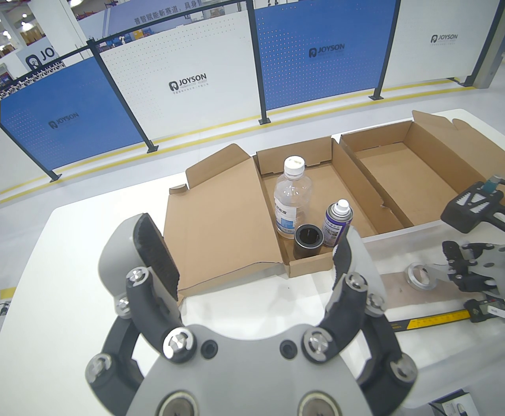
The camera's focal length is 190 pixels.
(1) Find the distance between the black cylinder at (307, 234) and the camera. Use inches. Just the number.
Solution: 13.5
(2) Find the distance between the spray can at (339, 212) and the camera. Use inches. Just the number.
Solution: 12.1
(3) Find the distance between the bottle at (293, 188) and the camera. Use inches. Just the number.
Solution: 11.7
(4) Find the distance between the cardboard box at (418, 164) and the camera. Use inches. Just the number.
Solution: 18.7
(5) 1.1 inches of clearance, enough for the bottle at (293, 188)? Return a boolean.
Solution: False
